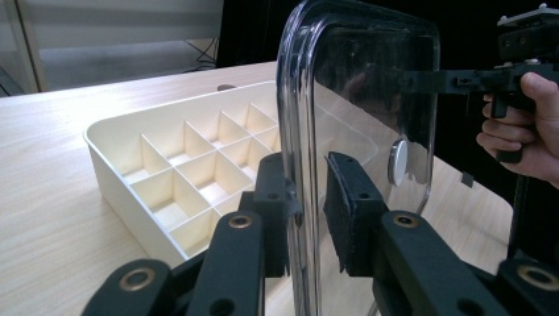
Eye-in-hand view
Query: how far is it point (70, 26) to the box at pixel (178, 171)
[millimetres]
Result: 1379 mm
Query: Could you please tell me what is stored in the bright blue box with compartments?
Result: The box with compartments is actually cream-coloured, and the compartments that can be seen look empty.
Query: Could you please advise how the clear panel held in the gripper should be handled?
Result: Gently, gripping it by the edge.
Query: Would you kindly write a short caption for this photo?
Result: A gripper holds a clear lid upright beside a divided container on a pale wooden table.
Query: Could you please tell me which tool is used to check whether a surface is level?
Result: A spirit level.
